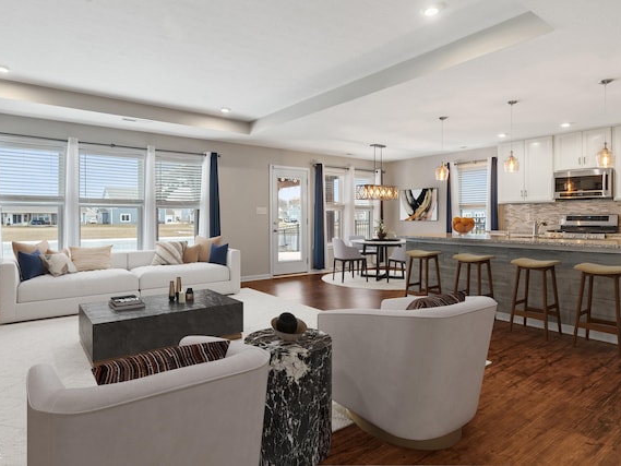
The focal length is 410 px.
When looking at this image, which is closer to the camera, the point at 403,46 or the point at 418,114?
the point at 403,46

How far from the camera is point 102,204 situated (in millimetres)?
6151

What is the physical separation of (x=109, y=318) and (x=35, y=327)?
5.28 ft

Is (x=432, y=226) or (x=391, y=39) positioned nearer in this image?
(x=391, y=39)

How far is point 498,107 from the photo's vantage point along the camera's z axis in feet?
16.5

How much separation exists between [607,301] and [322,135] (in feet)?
14.8

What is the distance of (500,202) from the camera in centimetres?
725

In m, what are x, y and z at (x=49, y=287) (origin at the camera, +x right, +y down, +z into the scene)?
(-3.00, 0.63, 4.66)

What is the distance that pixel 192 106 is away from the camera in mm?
5802

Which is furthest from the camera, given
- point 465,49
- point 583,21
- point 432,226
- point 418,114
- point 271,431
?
point 432,226

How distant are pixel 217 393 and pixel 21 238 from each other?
582 centimetres

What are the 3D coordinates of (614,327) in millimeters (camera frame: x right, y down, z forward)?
(2706, 844, 3615)

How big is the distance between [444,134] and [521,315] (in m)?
3.43

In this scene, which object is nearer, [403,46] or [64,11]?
[64,11]

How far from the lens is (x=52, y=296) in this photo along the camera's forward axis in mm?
4683

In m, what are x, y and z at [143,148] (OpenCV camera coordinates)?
(-2.68, -1.35, 6.50)

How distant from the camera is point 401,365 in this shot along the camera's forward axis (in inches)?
76.1

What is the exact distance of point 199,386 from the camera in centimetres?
113

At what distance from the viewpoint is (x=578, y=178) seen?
20.5 ft

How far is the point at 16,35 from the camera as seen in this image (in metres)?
3.55

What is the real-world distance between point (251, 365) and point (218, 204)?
20.0 ft

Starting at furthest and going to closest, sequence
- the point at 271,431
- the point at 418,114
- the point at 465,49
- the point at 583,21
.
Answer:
the point at 418,114 > the point at 465,49 > the point at 583,21 > the point at 271,431

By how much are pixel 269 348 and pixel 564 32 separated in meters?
3.14
